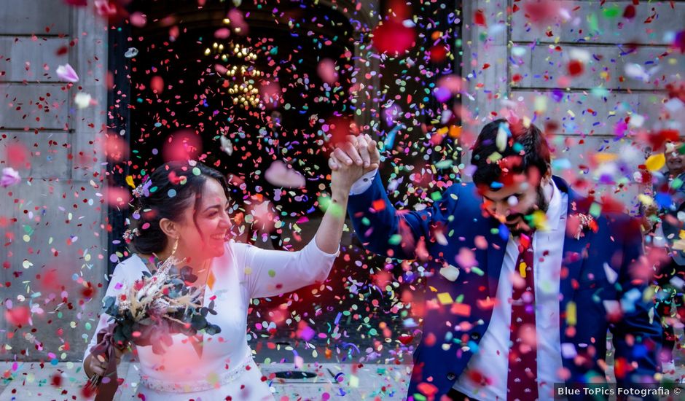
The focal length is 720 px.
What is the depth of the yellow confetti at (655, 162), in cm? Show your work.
Edge pixels: (644, 162), (665, 162)
Actual size ≈ 11.2 cm
Size in pixels = 665 - 644 = 21 px
Depth = focal length · actual size / size in pixels = 720 · 11.2 / 21 = 384.0 cm
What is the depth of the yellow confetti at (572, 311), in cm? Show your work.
Edge pixels: (570, 301), (573, 324)
Actual size ≈ 8.1 cm
Size in pixels = √((573 - 570)² + (324 - 301)²) = 23 px
Depth = focal length · actual size / size in pixels = 720 · 8.1 / 23 = 253.6 cm
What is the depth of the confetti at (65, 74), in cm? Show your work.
Edge pixels: (55, 72), (76, 72)
Actual size ≈ 16.8 cm
Size in pixels = 76 - 55 = 21 px
Depth = focal length · actual size / size in pixels = 720 · 16.8 / 21 = 576.0 cm
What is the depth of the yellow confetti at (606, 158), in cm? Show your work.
Edge pixels: (594, 159), (616, 156)
Actual size ≈ 20.9 cm
Size in pixels = √((616 - 594)² + (159 - 156)²) = 22 px
Depth = focal length · actual size / size in pixels = 720 · 20.9 / 22 = 684.0 cm
